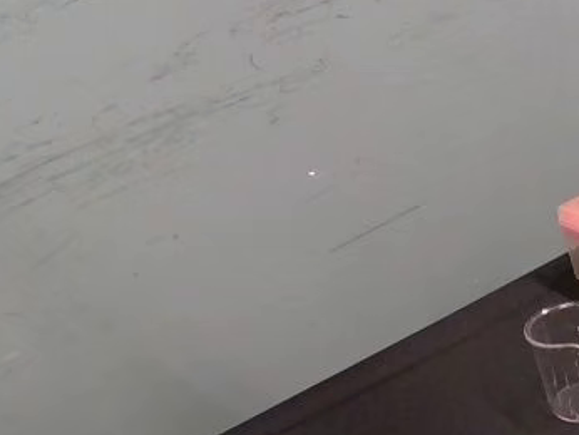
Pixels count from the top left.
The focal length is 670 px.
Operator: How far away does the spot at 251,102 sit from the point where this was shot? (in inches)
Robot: 26.0 inches
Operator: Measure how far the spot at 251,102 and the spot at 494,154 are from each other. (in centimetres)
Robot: 26.8 centimetres
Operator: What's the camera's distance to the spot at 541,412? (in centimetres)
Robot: 34.5 centimetres
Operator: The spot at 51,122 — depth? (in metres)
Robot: 0.626 metres
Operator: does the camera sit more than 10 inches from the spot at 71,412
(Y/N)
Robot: Y
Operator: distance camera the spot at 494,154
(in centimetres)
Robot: 72.1 centimetres
